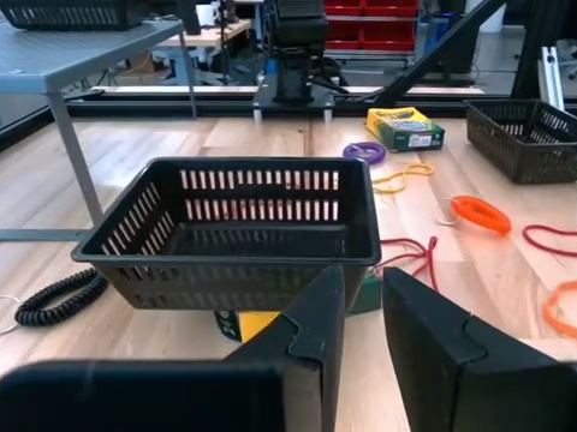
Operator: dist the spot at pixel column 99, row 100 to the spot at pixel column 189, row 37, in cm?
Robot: 120.6 cm
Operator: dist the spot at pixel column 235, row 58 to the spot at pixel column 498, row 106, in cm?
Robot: 215.0 cm
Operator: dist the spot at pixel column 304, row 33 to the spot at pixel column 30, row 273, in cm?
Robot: 43.2 cm
